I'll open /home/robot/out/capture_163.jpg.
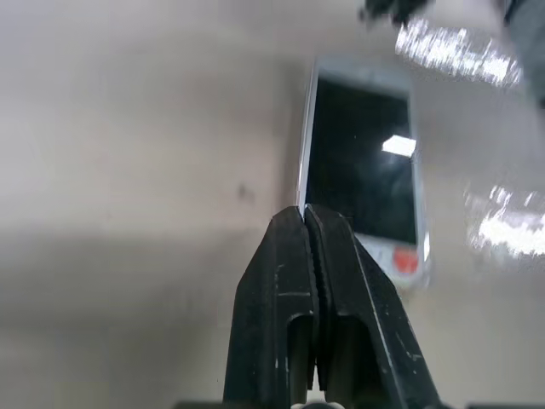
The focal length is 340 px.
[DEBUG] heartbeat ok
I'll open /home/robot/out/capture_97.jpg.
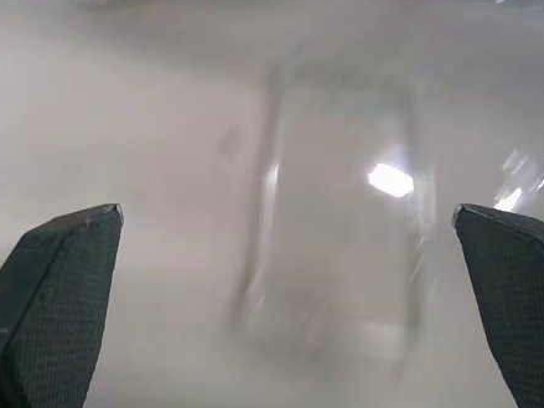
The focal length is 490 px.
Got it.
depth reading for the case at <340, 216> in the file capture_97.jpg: 171 millimetres
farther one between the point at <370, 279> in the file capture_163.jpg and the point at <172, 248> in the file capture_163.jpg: The point at <172, 248> in the file capture_163.jpg
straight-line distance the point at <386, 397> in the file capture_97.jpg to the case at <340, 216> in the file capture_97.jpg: 60 millimetres
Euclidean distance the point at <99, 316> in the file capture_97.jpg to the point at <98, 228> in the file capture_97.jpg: 16 millimetres
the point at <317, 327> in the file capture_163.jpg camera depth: 61 millimetres
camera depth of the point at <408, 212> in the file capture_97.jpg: 175 millimetres
